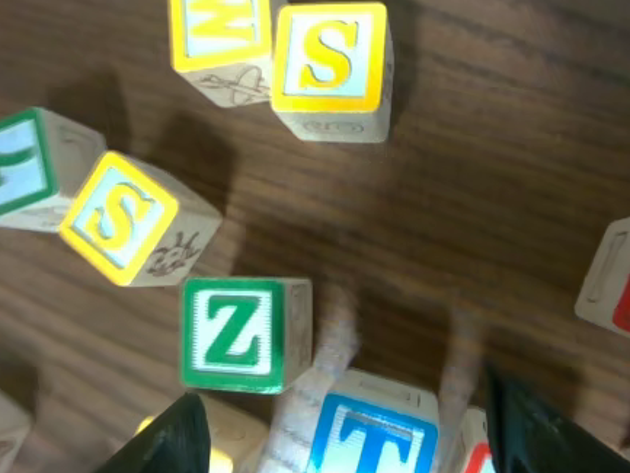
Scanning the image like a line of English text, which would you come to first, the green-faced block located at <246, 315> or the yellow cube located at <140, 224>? the yellow cube
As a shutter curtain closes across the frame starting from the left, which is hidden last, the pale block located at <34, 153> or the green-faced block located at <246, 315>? the green-faced block
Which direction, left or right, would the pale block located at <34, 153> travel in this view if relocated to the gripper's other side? right
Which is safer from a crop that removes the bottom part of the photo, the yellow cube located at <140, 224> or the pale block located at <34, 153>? the pale block
